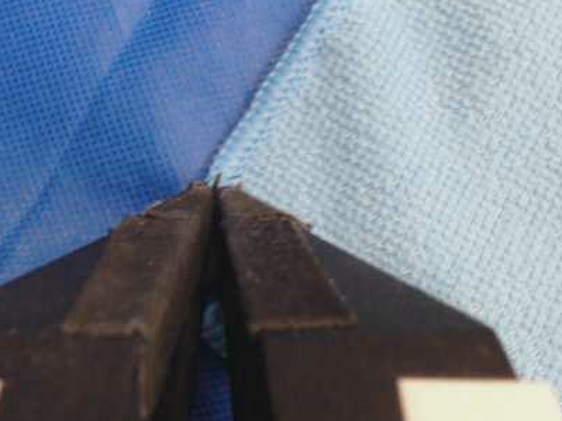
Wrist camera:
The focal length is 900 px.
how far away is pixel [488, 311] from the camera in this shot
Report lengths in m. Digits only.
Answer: 0.121
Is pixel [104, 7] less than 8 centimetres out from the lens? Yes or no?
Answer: no
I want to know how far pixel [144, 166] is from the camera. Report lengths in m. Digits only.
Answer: 0.151
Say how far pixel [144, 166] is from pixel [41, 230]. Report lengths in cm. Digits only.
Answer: 2.0
